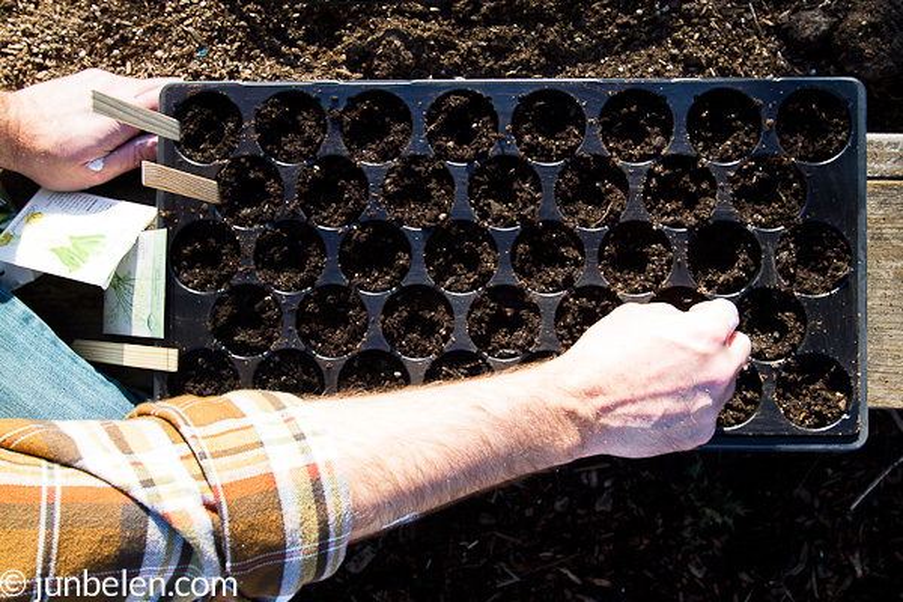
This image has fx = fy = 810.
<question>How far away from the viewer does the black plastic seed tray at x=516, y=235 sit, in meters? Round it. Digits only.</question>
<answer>0.62</answer>
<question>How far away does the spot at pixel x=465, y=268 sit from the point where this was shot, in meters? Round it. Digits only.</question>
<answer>0.63</answer>
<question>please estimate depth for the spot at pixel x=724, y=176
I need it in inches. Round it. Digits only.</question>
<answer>24</answer>
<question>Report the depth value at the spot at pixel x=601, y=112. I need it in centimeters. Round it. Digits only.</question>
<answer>62</answer>
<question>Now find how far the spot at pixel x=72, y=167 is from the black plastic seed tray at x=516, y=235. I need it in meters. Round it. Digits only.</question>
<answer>0.35</answer>
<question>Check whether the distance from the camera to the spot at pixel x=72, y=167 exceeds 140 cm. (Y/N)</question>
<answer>N</answer>
